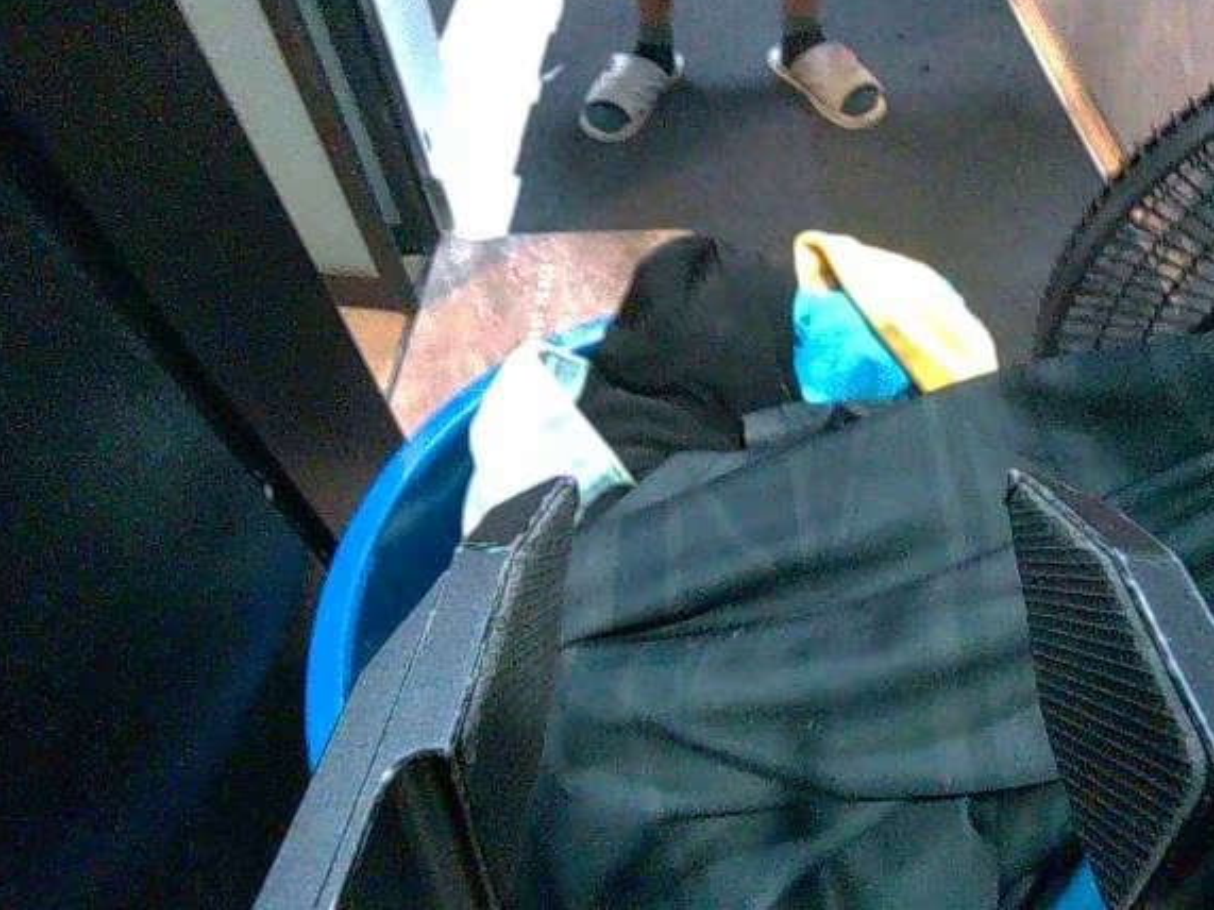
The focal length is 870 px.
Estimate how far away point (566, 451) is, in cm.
32.8
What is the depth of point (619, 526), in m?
0.301
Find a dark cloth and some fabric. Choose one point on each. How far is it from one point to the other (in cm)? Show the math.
Dark cloth: pixel (696, 351), depth ≈ 37.2 cm
Fabric: pixel (840, 362), depth ≈ 37.5 cm
Offset across the image ≈ 6.3 cm
Depth offset = 37.5 - 37.2 = 0.3 cm
Total distance = √(offset across the image² + depth offset²) = √(6.3² + 0.3²) = 6.3 cm
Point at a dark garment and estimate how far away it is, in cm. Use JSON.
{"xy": [798, 723], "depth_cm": 25.4}
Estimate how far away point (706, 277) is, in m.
0.383
